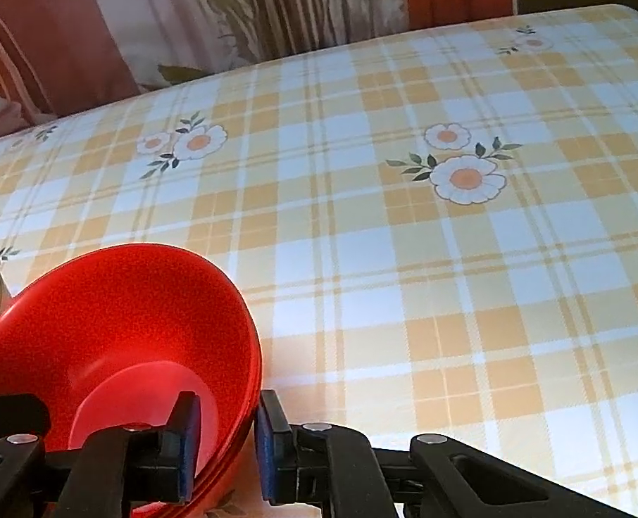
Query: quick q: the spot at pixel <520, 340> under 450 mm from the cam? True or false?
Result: True
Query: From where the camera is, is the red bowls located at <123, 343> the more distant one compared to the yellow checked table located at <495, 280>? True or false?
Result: False
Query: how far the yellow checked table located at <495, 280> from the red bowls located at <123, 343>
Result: It comes to 16.1 cm.
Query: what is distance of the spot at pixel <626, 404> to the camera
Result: Approximately 17.5 cm.
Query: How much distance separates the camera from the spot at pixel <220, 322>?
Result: Looks like 16.8 cm.
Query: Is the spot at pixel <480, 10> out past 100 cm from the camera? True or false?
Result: False
